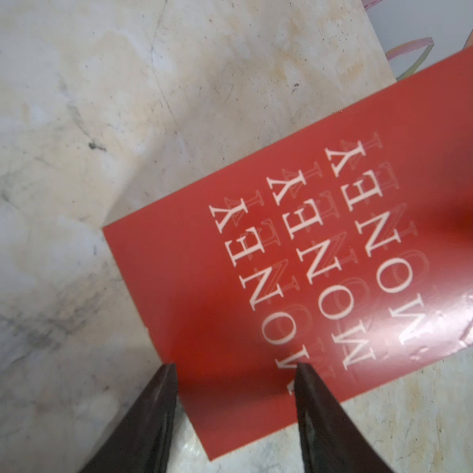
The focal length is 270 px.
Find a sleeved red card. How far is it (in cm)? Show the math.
Pixel: (352, 253)
Opposite edges: (287, 137), (398, 376)
Apparent span = √((398 − 287)² + (376 − 137)²) = 264 px
Physical span ≈ 9.0 cm
Depth = focal length × physical span / apparent span = 270 × 9.0 / 264 = 9.2 cm
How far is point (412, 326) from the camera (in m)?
0.095
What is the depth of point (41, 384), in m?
0.077
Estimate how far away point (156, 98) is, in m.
0.120
